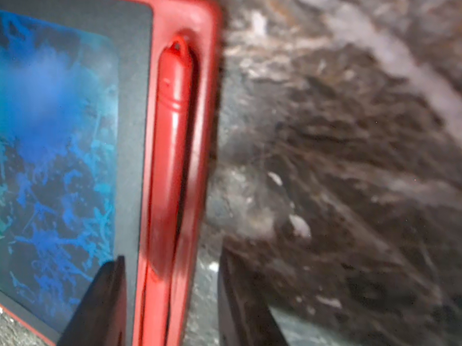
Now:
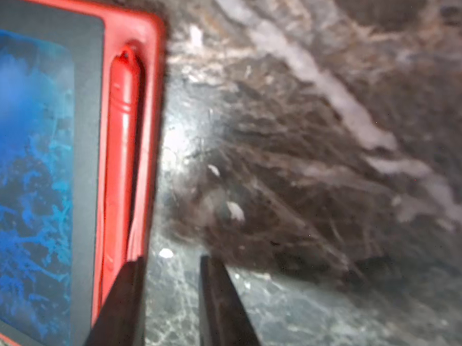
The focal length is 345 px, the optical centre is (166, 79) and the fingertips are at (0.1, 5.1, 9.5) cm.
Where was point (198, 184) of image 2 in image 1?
[256, 193]
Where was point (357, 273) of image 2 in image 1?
[453, 309]
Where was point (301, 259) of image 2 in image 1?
[381, 287]
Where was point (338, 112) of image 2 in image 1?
[439, 115]
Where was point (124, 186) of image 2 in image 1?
[171, 192]
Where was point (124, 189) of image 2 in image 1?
[171, 195]
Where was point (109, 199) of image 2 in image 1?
[154, 205]
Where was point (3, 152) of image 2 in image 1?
[44, 150]
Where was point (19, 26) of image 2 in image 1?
[61, 17]
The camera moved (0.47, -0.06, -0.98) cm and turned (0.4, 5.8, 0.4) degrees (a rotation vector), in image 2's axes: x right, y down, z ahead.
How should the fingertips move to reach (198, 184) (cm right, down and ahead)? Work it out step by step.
Same point in image 1: (256, 193)
Lens distortion: small
Corrected for the turn = (256, 193) rotated by (-0.4, -5.8, -0.4) degrees = (220, 193)
Disparity in x = 220 − 198 = 22 px
Pixels from centre = 220 − 166 = 54 px
Depth = (focal length × move right − pixels from centre × move ahead) / disparity = (345 × 0.47 − 54 × (-0.98)) / 22 = (162.15 − (-52.92)) / 22 = 215.07 / 22 = 9.8 cm
Right of the camera ≈ 0.9 cm
Down from the camera ≈ 2.8 cm
Offset = (right, down, depth) − fingertips = (0.9, 2.8, 9.8) − (0.1, 5.1, 9.5) = (0.8, -2.3, 0.3) cm
Would the fingertips close on that exact spot? no
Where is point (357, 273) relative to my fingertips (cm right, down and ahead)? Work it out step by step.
Same point in image 1: (453, 309)
Lens distortion: small
Corrected for the turn = (453, 309) rotated by (-0.4, -5.8, -0.4) degrees = (401, 294)
Disparity in x = 401 − 357 = 44 px
Pixels from centre = 401 − 166 = 235 px
Depth = (focal length × move right − pixels from centre × move ahead) / disparity = (345 × 0.47 − 235 × (-0.98)) / 44 = (162.15 − (-230.3)) / 44 = 392.45 / 44 = 8.9 cm
Right of the camera ≈ 4.9 cm
Down from the camera ≈ 4.7 cm
Offset = (right, down, depth) − fingertips = (4.9, 4.7, 8.9) − (0.1, 5.1, 9.5) = (4.8, -0.4, -0.6) cm
Would the fingertips close on that exact spot? maybe
